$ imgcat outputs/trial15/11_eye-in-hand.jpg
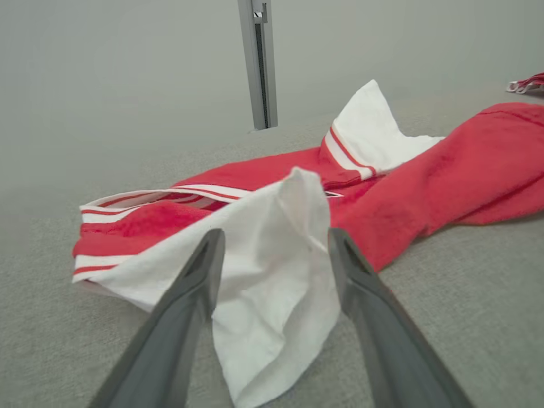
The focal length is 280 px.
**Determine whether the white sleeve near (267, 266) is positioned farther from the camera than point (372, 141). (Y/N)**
N

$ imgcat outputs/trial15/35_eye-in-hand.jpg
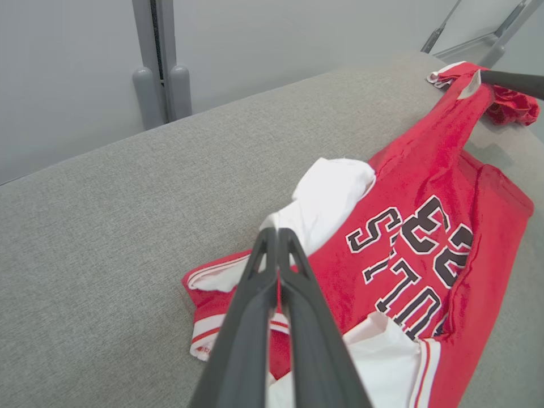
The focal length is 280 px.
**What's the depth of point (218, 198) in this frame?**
around 11.3 inches

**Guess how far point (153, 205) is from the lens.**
around 10.6 inches

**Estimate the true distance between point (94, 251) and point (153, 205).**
around 2.5 inches

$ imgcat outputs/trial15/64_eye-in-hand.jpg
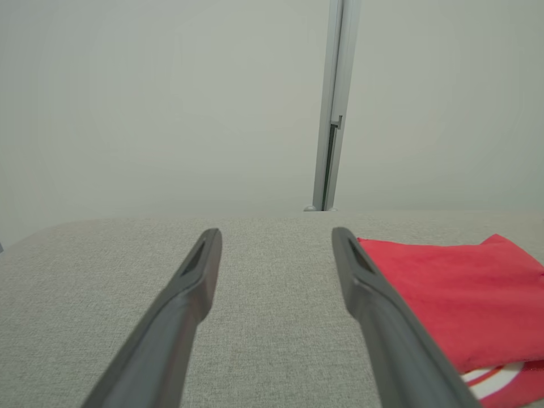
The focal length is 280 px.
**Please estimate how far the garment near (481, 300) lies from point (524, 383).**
around 2.6 inches

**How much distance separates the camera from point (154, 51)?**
around 26.1 inches

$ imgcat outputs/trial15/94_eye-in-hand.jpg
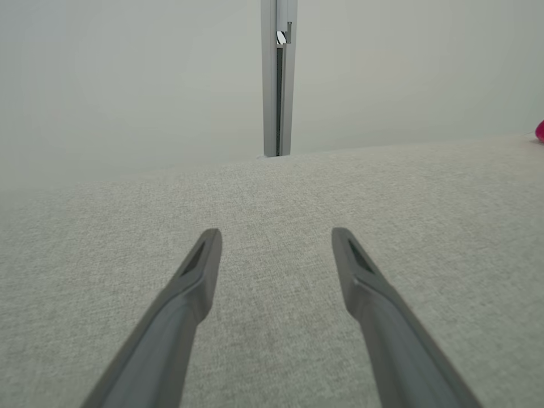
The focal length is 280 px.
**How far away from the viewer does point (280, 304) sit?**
around 5.2 inches

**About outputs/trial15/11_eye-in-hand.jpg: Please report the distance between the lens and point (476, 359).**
around 5.3 inches

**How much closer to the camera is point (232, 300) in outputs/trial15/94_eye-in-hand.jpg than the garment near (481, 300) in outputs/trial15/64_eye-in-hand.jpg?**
3.7 inches

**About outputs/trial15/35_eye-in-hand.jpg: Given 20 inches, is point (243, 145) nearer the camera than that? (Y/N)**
Y

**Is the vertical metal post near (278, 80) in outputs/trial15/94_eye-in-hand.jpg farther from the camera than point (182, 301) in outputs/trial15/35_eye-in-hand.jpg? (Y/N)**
Y

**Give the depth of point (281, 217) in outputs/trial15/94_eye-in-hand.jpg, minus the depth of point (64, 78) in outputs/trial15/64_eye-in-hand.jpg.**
-18.7 inches

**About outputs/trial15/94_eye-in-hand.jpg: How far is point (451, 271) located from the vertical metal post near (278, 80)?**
around 20.9 inches

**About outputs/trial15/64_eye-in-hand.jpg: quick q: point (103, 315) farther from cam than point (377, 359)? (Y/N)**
Y

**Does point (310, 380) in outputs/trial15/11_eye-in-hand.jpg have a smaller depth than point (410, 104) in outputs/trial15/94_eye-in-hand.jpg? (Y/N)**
Y

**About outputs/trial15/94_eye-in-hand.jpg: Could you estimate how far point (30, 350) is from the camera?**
around 4.6 inches

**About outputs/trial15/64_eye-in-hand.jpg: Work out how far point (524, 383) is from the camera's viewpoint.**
around 7.2 inches

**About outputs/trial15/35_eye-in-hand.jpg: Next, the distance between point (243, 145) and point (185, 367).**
around 9.0 inches

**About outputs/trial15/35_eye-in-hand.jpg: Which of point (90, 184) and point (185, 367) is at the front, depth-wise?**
point (185, 367)

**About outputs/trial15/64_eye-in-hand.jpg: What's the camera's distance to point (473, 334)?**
around 8.0 inches

